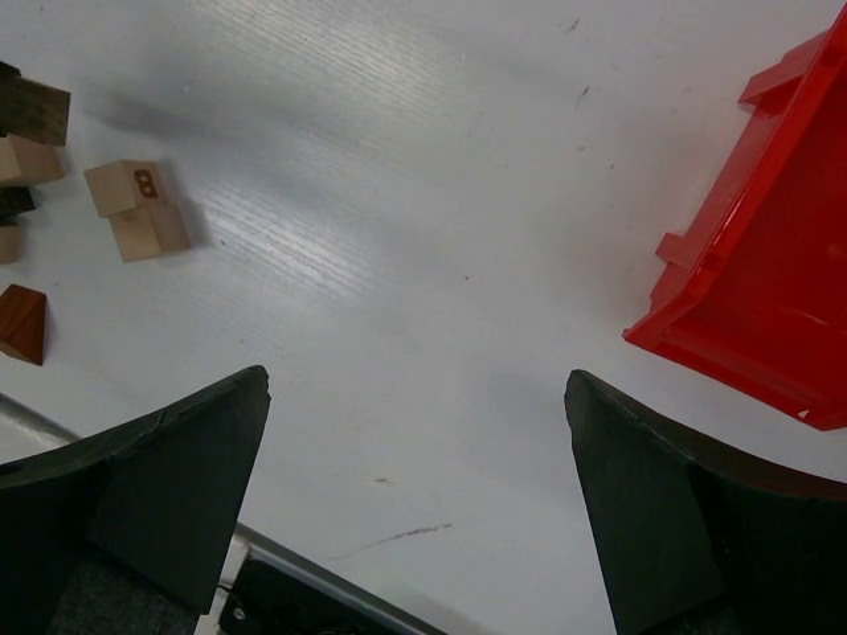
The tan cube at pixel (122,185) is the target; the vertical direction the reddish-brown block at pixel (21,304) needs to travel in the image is up.
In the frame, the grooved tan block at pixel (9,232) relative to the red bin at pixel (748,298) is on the left.
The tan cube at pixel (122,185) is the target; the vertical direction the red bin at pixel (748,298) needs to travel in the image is up.
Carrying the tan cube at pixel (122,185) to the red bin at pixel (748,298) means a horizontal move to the right in the frame.
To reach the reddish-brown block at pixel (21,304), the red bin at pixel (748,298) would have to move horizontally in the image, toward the left.
